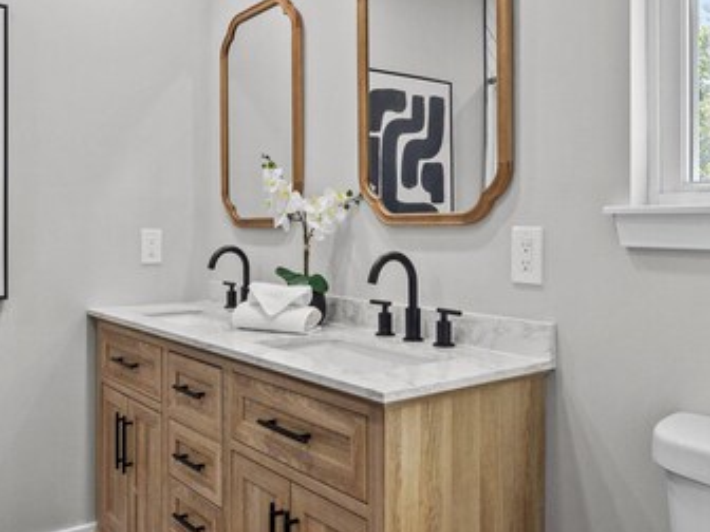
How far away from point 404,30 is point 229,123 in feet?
3.17

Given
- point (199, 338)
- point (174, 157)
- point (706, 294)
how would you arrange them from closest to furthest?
1. point (706, 294)
2. point (199, 338)
3. point (174, 157)

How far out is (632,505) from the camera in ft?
4.91

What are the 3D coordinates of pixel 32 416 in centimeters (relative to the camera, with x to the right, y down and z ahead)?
(-114, 53, 245)

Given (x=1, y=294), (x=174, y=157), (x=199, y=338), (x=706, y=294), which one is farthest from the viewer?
(x=174, y=157)

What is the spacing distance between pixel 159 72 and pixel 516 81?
1549mm

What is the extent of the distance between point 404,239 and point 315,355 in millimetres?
486

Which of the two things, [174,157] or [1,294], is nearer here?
[1,294]

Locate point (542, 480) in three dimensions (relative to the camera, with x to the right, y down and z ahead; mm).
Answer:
(419, 481, 1635)

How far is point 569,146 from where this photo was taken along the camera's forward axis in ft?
5.23

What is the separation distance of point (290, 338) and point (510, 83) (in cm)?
87

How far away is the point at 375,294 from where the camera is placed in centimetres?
208

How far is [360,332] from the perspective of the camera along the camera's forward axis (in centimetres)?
203

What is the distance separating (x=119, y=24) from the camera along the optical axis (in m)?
2.58

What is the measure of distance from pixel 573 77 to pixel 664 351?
619 millimetres

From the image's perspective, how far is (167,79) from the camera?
107 inches

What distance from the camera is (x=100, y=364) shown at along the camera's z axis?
251cm

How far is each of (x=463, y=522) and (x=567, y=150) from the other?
827mm

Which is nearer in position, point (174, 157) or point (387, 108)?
point (387, 108)

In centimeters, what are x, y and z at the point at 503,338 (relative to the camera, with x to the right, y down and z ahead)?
(35, 17, 172)

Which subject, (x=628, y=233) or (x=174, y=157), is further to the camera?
(x=174, y=157)

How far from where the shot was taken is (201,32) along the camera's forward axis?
280 centimetres

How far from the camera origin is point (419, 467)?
4.47ft
